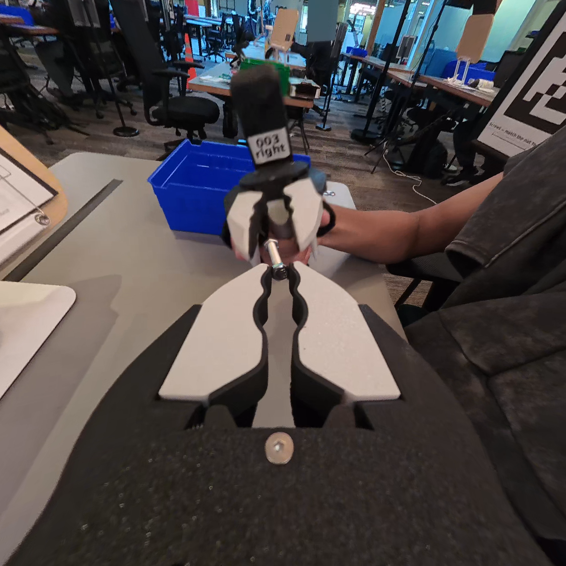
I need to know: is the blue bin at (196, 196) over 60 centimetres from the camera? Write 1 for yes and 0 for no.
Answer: 0
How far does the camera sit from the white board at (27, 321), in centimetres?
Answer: approx. 30.4 centimetres
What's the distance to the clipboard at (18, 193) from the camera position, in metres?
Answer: approx. 0.246 metres
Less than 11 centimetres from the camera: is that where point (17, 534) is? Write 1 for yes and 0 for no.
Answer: 0
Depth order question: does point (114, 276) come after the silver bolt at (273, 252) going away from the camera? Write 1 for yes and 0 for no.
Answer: 1
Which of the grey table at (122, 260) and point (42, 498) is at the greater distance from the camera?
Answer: the grey table at (122, 260)
